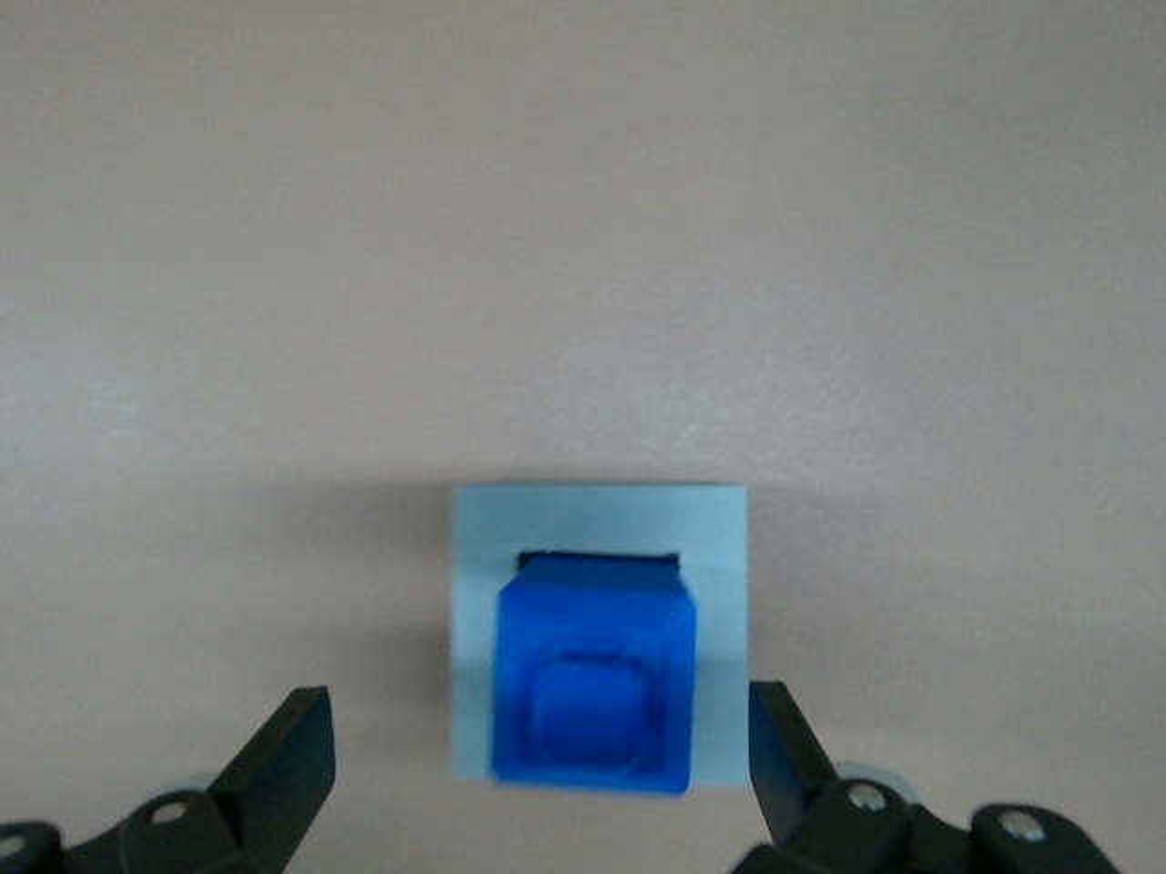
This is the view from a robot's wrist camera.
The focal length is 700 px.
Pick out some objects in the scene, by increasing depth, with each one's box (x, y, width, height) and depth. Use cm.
blue plastic block: [492, 554, 204, 240]; 15.6 cm
light blue square base: [452, 484, 297, 303]; 22.1 cm

